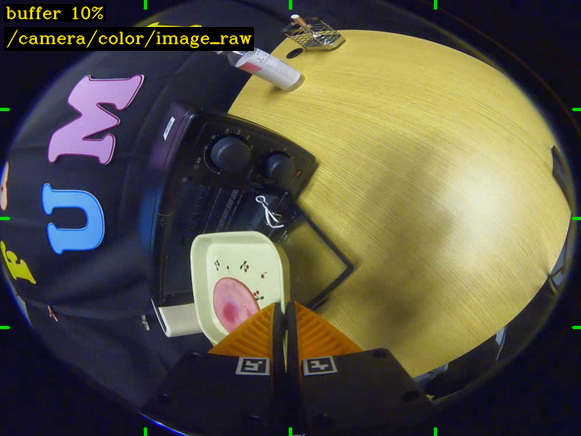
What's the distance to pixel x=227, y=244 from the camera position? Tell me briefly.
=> 20.6 cm from the camera.
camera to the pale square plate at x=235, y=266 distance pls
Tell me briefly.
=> Somewhere near 19.6 cm.
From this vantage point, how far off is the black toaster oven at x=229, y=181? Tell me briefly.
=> Close to 19.3 cm.
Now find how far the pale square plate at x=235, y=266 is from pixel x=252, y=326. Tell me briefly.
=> ~9.9 cm
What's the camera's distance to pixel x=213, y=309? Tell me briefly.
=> Its depth is about 21.6 cm.
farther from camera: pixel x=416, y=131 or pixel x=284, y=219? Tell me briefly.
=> Pixel x=284, y=219 is further away.
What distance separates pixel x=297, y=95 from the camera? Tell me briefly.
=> Maybe 30.8 cm.
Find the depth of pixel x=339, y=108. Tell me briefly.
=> About 25.1 cm from the camera.
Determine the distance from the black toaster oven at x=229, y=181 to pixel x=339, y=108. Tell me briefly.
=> My estimate is 20.9 cm.
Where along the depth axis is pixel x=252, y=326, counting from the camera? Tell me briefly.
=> The depth is 10.5 cm.
